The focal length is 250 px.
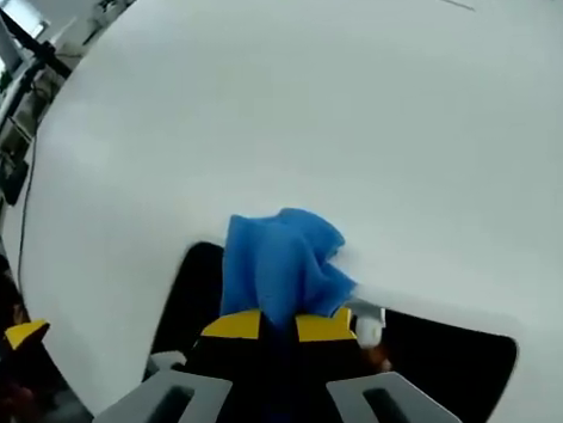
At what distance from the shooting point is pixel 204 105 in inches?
7.93

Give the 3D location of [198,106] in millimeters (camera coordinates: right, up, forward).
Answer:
(-73, 93, 203)

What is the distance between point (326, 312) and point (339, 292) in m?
0.011

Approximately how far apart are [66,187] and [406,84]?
0.385 metres

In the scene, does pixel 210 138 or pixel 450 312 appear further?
pixel 210 138

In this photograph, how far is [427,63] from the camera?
16.3 cm

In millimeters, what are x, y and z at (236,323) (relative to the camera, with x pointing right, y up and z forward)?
(-17, -45, 94)

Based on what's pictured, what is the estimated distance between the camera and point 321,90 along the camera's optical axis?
17.7 centimetres

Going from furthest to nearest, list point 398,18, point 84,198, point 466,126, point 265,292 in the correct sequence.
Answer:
point 84,198, point 398,18, point 466,126, point 265,292

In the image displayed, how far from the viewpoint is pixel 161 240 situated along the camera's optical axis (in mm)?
174

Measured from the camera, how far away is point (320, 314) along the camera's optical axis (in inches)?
4.20

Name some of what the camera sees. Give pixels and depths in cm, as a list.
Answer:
- blue cleaning cloth [280,265]: 10.9 cm

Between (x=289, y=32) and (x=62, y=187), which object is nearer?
(x=289, y=32)

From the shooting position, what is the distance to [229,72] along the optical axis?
0.207 metres

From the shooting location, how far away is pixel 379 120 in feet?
0.524

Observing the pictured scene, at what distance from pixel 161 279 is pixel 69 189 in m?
0.198

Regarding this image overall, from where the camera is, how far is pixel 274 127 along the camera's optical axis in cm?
17.7

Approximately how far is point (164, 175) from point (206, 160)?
4.2 centimetres
